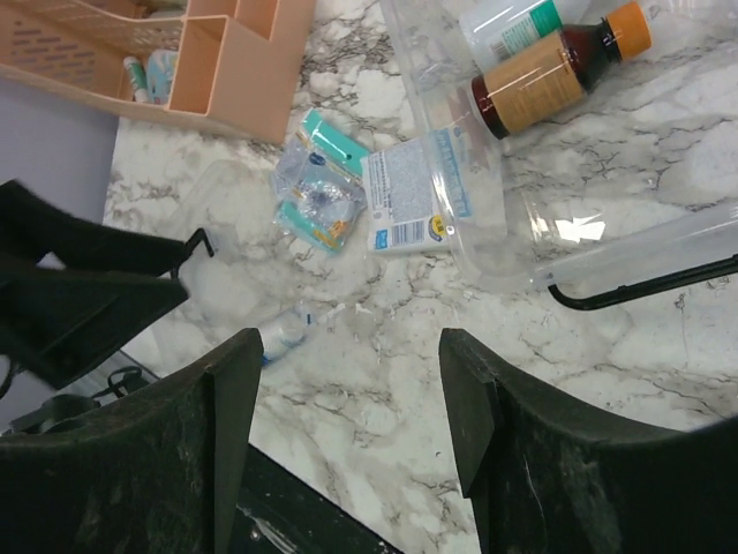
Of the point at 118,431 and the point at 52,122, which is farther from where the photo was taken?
the point at 52,122

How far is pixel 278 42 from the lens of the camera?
41.3cm

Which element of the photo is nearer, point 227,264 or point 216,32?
point 216,32

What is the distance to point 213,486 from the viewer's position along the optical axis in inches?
3.92

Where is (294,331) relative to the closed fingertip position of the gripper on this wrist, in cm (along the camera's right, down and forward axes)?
(-6.2, 2.9, 25.8)

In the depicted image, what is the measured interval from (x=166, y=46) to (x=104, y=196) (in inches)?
11.19

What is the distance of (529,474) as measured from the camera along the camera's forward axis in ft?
0.230

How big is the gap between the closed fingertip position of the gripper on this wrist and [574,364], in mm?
204

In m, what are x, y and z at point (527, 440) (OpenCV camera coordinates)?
(0.025, 0.025, 0.071)

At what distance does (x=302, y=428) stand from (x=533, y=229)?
0.273 meters

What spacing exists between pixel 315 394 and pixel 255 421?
9.0 cm

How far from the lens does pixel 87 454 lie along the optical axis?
55 mm

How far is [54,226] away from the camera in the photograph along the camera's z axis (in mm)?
295

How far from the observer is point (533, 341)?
0.309 m

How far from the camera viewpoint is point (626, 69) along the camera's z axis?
0.924 feet

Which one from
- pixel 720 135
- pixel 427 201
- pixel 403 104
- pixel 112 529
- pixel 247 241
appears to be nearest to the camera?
pixel 112 529

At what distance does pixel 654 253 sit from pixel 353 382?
0.247m

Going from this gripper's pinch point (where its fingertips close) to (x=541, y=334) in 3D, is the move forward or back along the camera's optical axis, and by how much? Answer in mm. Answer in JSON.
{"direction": "forward", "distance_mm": 157}

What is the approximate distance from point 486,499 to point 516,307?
0.773ft

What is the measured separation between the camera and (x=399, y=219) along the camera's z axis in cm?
35.2

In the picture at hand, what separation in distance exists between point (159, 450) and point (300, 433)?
37.3cm

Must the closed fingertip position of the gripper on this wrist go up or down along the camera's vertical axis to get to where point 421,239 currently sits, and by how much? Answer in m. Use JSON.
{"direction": "up", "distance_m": 0.048}

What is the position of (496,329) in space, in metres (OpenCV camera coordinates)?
(0.089, 0.036, 0.324)

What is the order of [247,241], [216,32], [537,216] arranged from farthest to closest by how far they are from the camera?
[247,241], [216,32], [537,216]

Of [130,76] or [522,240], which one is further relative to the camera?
[130,76]

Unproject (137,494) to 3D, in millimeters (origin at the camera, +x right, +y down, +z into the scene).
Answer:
(-35, 32, 67)

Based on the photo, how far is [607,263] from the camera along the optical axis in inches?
11.22
